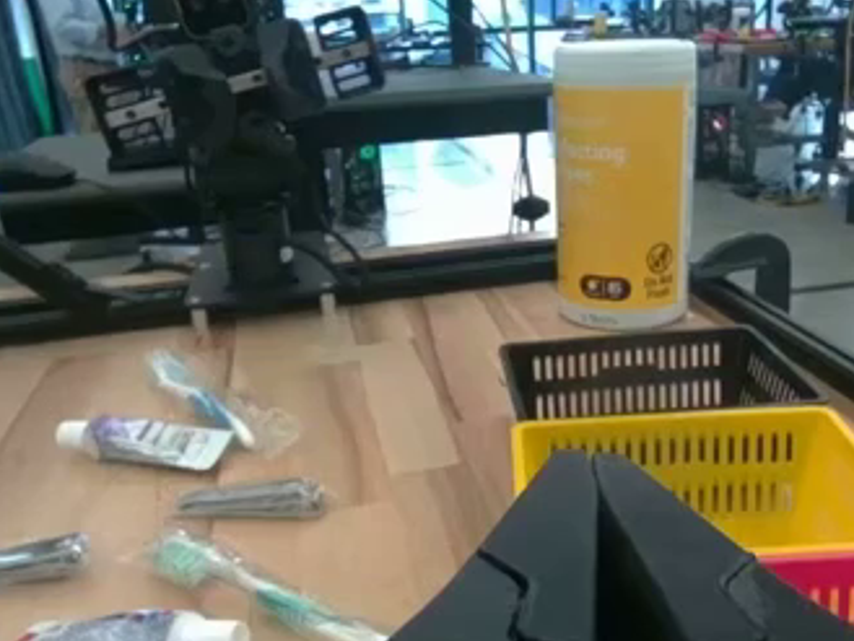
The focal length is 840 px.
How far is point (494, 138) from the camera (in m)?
1.099
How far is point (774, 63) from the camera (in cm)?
463.0
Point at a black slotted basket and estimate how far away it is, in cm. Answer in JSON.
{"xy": [709, 369], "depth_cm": 51.8}
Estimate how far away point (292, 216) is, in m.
0.816
